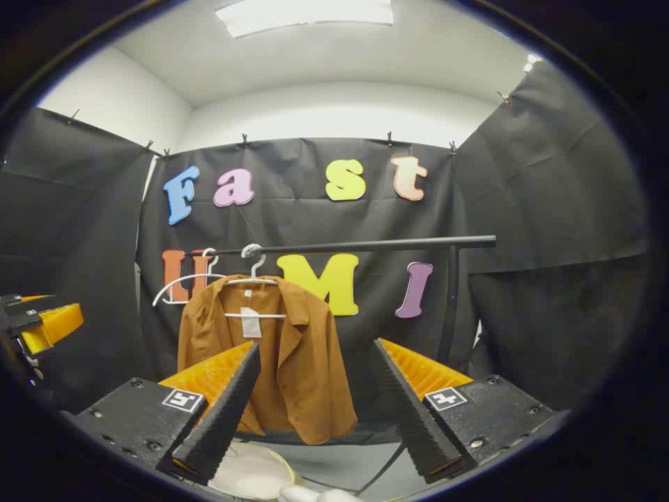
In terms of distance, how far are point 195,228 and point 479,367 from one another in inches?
64.62

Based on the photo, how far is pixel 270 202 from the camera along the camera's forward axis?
106.9cm

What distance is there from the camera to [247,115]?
1.606m

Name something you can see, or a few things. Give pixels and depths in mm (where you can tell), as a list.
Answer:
- rail (354, 245): 380 mm
- hamper (253, 470)
- shirt (277, 355): 509 mm

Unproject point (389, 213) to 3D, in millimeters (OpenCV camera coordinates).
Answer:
(279, -211, 1083)

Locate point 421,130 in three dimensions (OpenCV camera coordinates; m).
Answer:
(0.747, -1.133, 1.522)

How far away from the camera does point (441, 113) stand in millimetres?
1595

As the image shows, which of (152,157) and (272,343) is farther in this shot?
(152,157)

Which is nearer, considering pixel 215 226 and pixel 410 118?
pixel 215 226

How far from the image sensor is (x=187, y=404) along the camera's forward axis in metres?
0.054

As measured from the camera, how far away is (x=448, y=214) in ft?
3.663

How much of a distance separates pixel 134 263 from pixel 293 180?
40.26 inches

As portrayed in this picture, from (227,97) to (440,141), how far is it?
219.0 cm

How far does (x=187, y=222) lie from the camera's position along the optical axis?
99.8 cm

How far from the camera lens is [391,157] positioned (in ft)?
3.910

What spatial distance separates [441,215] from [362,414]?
49.81 inches

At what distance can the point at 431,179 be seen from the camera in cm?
116.2

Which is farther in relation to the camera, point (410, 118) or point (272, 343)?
point (410, 118)
